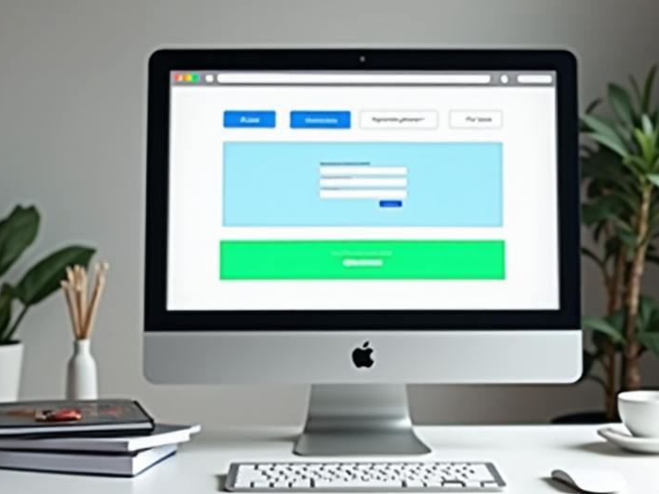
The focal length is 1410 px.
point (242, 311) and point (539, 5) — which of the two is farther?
point (539, 5)

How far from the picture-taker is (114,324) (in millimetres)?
3587

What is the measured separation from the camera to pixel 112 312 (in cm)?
359

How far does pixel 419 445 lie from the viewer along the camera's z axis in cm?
196

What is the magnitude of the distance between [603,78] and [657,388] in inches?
32.0

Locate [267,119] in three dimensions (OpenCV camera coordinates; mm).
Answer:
(-87, -179, 1975)

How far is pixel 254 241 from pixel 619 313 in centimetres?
157

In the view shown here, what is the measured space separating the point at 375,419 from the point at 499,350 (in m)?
0.21

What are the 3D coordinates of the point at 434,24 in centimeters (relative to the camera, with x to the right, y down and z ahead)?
(27, -57, 359)

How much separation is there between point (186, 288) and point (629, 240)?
1574 millimetres

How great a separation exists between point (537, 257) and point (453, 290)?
5.1 inches

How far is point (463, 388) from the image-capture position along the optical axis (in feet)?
11.9

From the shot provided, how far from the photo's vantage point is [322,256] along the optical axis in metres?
1.97

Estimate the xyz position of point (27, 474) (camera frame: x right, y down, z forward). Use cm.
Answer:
(-38, 29, 180)

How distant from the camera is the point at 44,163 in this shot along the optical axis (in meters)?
3.57

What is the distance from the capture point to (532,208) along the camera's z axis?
1.97 m

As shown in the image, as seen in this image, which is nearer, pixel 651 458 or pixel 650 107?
pixel 651 458

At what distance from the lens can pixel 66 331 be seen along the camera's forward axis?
3.60 meters

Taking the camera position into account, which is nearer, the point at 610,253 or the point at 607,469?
the point at 607,469

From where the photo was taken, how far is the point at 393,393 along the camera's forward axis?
2.02 meters

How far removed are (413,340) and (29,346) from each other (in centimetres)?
186
